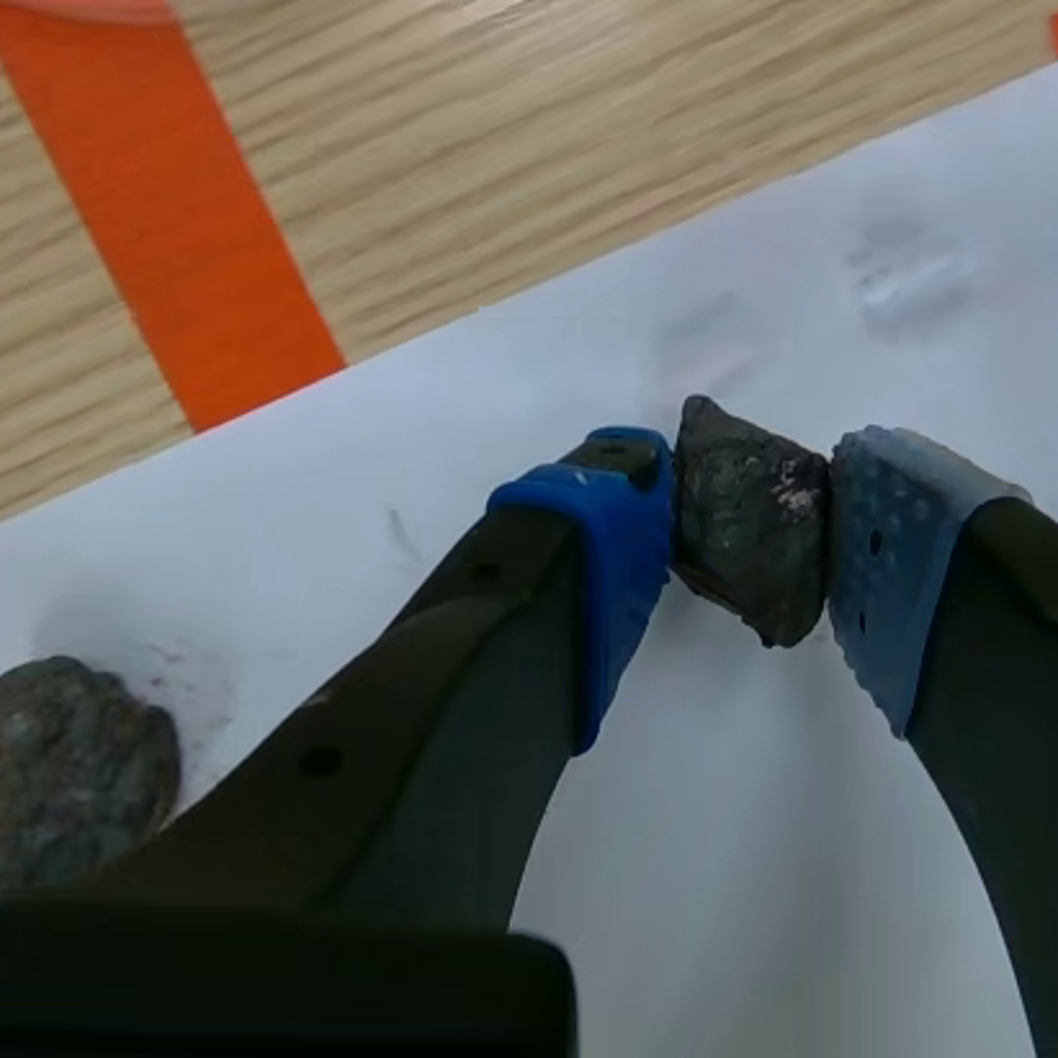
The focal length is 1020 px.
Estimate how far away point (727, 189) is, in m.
0.125
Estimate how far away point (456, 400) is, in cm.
12.5
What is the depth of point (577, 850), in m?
0.137
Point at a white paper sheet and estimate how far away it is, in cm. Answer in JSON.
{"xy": [1043, 335], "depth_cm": 13.3}
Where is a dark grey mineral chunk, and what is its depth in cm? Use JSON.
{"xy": [750, 510], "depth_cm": 14.2}
